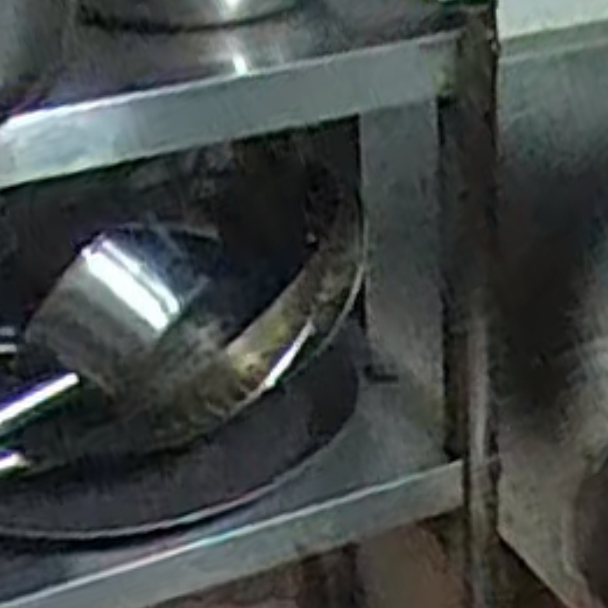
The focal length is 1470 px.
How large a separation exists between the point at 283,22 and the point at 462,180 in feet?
0.536

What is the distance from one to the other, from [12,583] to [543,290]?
614 mm

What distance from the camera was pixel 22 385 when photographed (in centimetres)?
104.0

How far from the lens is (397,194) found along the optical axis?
1104mm

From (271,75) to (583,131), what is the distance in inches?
20.52

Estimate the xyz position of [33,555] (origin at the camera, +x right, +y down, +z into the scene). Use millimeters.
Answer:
(-177, 165, 955)

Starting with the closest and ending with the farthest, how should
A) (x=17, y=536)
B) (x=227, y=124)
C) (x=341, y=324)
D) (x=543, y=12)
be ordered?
(x=227, y=124)
(x=17, y=536)
(x=341, y=324)
(x=543, y=12)

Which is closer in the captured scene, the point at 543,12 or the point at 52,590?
the point at 52,590

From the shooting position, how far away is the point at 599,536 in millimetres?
1080

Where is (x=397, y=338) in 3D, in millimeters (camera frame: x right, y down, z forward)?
(75, 28, 1184)

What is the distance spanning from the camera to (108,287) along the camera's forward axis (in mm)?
1014

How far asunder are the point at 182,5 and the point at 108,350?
0.801ft

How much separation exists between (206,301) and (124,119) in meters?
0.255

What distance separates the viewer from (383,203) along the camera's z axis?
43.36 inches

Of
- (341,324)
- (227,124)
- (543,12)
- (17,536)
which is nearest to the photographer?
(227,124)

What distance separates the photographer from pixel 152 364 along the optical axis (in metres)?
1.055

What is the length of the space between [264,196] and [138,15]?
18.4 centimetres

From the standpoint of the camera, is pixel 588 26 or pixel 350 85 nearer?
pixel 350 85

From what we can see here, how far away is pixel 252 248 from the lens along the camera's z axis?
1.092 m

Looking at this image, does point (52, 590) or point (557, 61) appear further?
point (557, 61)

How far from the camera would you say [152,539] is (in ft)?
3.175

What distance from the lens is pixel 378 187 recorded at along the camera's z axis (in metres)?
1.088

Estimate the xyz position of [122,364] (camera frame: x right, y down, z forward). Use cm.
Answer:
(-12.9, 4.3, 104.6)
